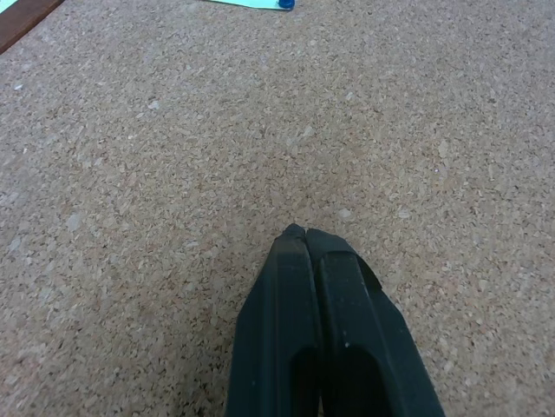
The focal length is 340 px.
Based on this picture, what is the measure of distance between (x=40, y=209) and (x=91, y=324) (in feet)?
0.149

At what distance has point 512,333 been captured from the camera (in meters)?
0.095

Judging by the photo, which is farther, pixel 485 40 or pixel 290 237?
pixel 485 40

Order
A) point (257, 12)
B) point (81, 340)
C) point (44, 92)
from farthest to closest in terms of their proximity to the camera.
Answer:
point (257, 12) → point (44, 92) → point (81, 340)

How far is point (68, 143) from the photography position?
4.96 inches

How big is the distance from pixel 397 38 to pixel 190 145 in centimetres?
10.7

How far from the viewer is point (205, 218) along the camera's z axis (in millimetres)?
112

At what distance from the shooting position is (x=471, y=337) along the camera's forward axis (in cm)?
9.5

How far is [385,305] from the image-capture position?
2.78 inches

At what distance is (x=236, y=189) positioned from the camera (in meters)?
0.116

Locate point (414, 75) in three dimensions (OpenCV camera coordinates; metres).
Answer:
(0.058, -0.058, 0.143)

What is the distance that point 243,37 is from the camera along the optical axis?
15.4 cm

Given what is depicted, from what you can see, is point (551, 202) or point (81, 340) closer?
point (81, 340)

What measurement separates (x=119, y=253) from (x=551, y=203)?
143mm

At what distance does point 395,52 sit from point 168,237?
0.408 feet

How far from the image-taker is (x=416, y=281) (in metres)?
0.102

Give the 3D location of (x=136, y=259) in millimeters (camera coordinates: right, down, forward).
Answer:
(-43, 15, 105)

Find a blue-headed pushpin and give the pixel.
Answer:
(286,4)
